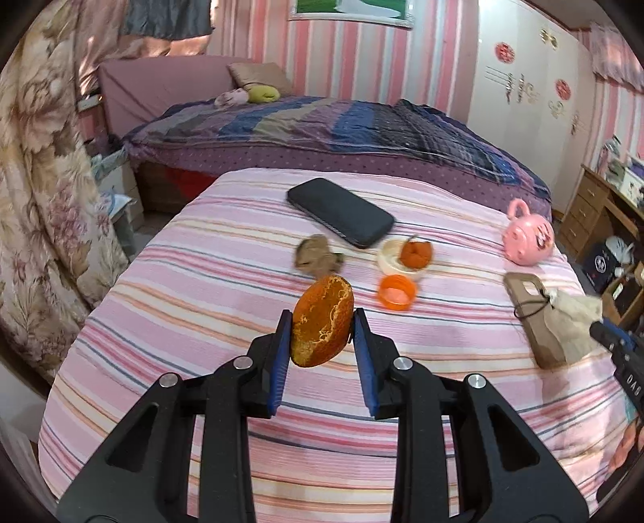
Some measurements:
**Of the surface at 402,147 and the surface at 172,277, which lies nearer to the camera? Format: JSON**
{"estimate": "surface at 172,277"}

**Order the surface at 225,188 and the surface at 344,302 by distance to the camera: which is closest? Format: JSON**
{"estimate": "surface at 344,302"}

**I need the actual distance from the surface at 172,277 to the surface at 225,101, not the on-screen one. Report lengths in mm. Format: JSON**
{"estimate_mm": 1583}

**Distance of the surface at 302,382 from camera < 90 millimeters? Format: JSON**
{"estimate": false}

